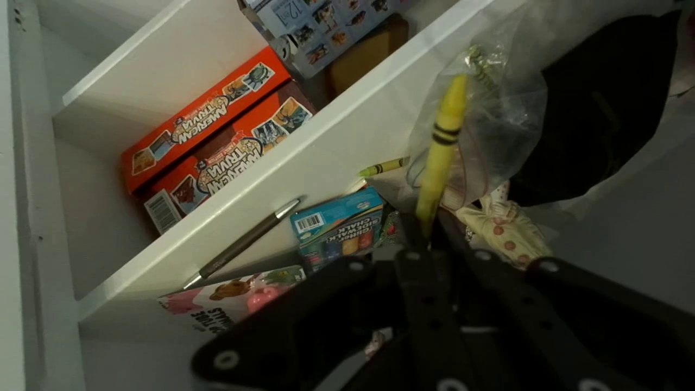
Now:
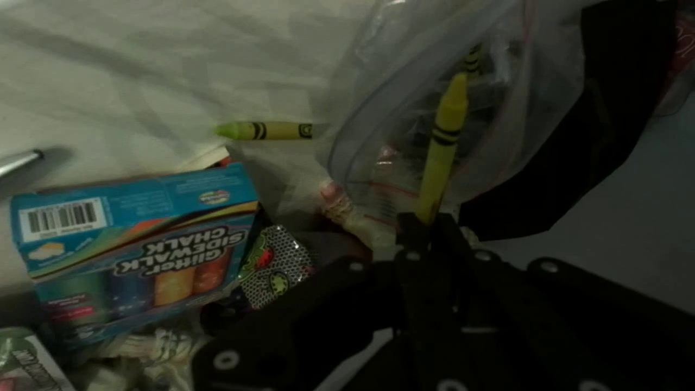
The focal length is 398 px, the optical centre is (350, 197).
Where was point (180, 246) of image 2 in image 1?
[351, 228]
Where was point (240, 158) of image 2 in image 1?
[372, 182]
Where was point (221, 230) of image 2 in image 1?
[368, 219]
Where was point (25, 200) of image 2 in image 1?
[294, 216]
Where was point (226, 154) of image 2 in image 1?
[365, 182]
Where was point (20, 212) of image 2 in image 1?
[295, 222]
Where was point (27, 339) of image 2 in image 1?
[300, 269]
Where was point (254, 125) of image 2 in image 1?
[376, 167]
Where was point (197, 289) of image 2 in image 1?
[360, 247]
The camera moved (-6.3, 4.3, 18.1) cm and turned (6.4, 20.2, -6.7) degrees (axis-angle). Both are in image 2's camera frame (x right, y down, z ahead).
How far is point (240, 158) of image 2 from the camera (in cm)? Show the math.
In image 1: (372, 182)
Lens distortion: small
Corrected for the turn = (372, 182) rotated by (-6.4, -20.2, 6.7) degrees = (227, 221)
Disparity in y = 221 − 158 = 63 px
Pixels from centre = 221 − 197 = 24 px
Depth = (focal length × move down − pixels from centre × move ahead) ÷ disparity = (398 × 4.3 − 24 × 18.1) ÷ 63 = (1711.4 − 434.4) ÷ 63 = 1277 ÷ 63 = 20.3 cm
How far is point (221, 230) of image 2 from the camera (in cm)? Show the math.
In image 1: (368, 219)
Lens distortion: small
Corrected for the turn = (368, 219) rotated by (-6.4, -20.2, 6.7) degrees = (217, 260)
Disparity in y = 260 − 230 = 30 px
Pixels from centre = 260 − 197 = 63 px
Depth = (focal length × move down − pixels from centre × move ahead) ÷ disparity = (398 × 4.3 − 63 × 18.1) ÷ 30 = (1711.4 − 1140.3) ÷ 30 = 571.1 ÷ 30 = 19.0 cm
